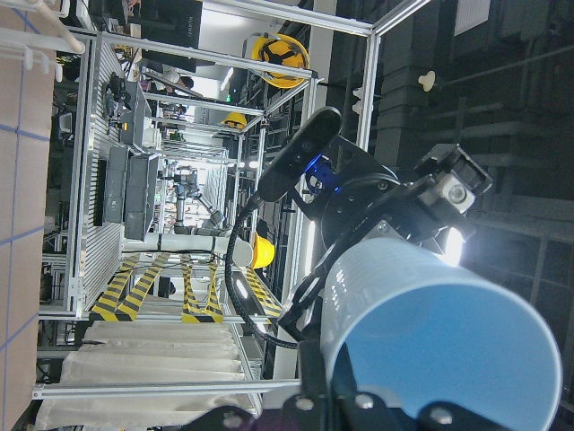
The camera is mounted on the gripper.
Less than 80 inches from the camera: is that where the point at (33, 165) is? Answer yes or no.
Yes.
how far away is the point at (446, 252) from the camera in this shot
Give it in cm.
25.7 centimeters.
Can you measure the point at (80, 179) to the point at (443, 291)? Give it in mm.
1792 millimeters.
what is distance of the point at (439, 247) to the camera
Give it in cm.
25.6 centimeters.
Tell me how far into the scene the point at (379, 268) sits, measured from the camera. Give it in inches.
5.8 inches.
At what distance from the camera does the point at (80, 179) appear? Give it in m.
1.703 meters.
